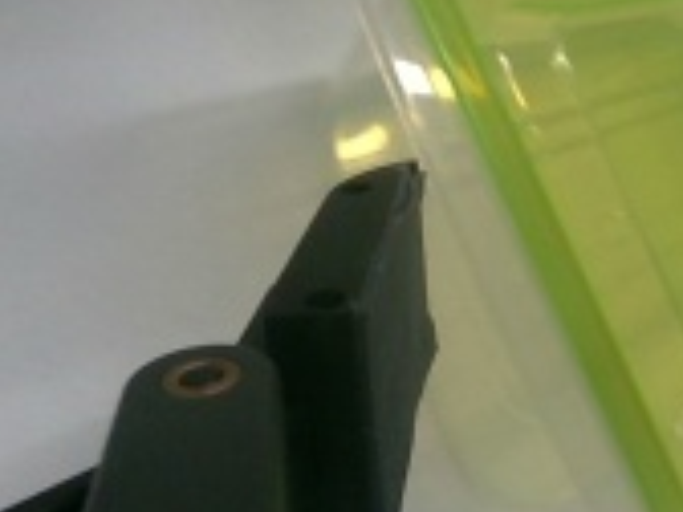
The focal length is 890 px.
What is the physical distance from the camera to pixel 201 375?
3.03 inches

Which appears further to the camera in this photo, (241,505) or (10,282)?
(10,282)

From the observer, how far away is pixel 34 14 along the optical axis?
0.441ft

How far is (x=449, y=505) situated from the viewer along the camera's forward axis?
0.14m

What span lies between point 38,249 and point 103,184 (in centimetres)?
1.3

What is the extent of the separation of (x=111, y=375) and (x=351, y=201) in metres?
0.04

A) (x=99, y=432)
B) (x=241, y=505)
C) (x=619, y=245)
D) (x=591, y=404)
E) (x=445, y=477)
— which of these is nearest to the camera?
(x=241, y=505)

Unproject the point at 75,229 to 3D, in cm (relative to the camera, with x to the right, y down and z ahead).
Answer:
(-3.4, -0.4, 12.7)

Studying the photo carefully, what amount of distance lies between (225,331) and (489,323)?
0.156ft

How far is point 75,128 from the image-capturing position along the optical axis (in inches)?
5.19

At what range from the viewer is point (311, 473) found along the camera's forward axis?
82mm

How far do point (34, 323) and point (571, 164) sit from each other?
102mm

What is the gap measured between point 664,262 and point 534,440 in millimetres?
53

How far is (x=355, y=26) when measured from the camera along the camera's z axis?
0.16 m

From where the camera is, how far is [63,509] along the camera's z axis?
75mm

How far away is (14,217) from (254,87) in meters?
0.04

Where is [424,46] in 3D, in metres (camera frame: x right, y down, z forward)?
(0.010, -0.024, 0.100)

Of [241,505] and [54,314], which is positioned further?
[54,314]

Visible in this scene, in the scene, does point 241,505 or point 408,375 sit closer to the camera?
point 241,505

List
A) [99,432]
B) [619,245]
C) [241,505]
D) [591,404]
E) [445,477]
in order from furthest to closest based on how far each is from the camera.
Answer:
[619,245]
[445,477]
[99,432]
[591,404]
[241,505]

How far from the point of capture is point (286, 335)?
78 millimetres

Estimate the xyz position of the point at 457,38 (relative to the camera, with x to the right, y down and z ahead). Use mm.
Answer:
(13, -25, 99)

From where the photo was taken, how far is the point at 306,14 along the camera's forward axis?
0.16 metres
